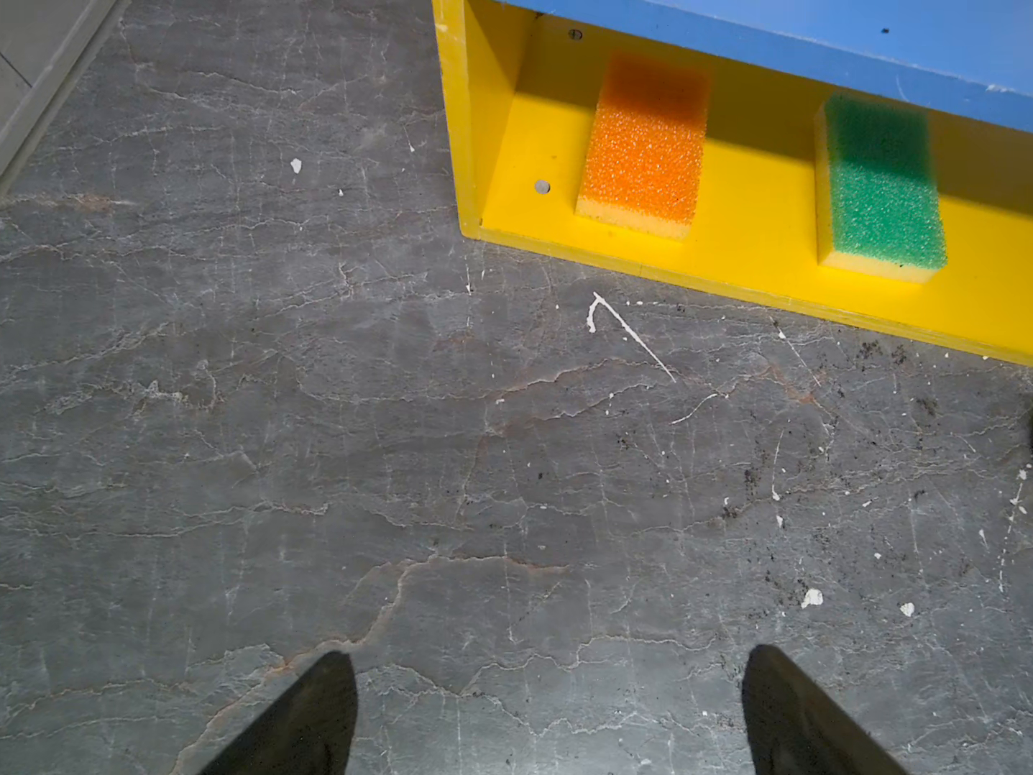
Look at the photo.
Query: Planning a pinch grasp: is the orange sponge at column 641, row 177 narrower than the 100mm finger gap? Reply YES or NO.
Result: YES
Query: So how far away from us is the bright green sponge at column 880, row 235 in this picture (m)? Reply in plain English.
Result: The bright green sponge at column 880, row 235 lies at roughly 0.286m from the camera.
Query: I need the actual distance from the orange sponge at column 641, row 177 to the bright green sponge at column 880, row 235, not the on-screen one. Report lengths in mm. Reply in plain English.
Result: The real-world distance between the orange sponge at column 641, row 177 and the bright green sponge at column 880, row 235 is approximately 146mm.
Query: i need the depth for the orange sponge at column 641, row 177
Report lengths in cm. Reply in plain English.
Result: The camera is separated from the orange sponge at column 641, row 177 by 28.3cm.
